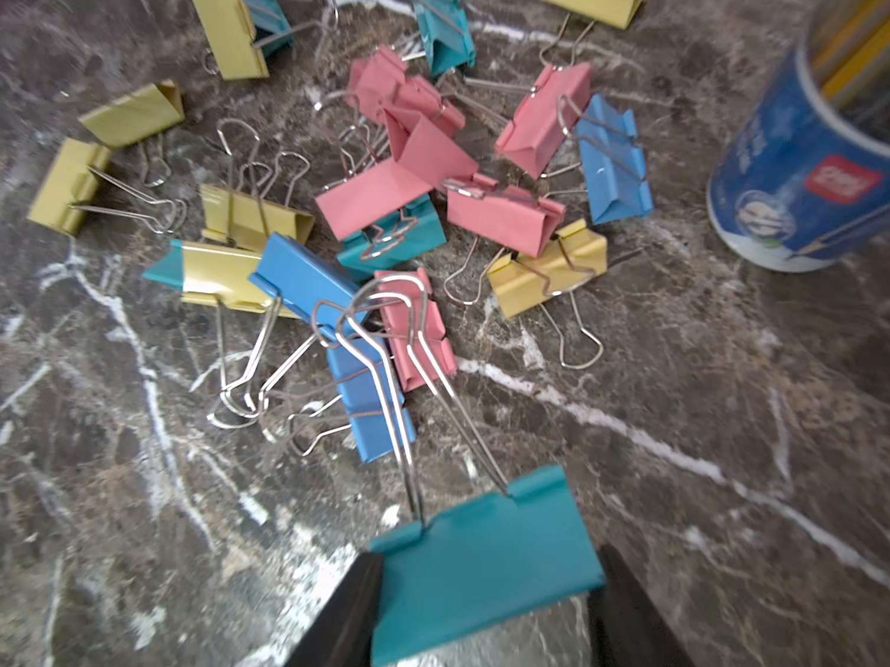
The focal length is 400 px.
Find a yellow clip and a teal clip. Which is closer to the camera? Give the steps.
Yellow clip: at (518, 284), depth: about 17.0 cm
Teal clip: at (424, 235), depth: about 19.2 cm
Depths: 17.0 < 19.2
Closer to the camera: yellow clip
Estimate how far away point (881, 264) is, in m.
0.168
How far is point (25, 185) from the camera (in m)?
0.255
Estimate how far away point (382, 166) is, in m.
0.182
